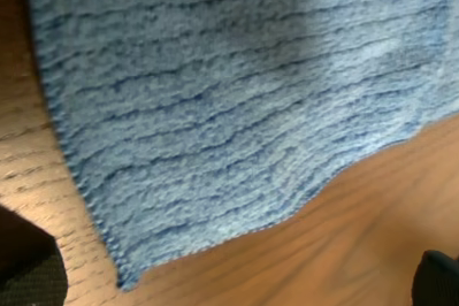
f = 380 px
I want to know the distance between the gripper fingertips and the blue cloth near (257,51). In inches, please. I'd put it at 2.4 inches.
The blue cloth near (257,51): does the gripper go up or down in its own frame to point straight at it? It's up in the gripper's frame.
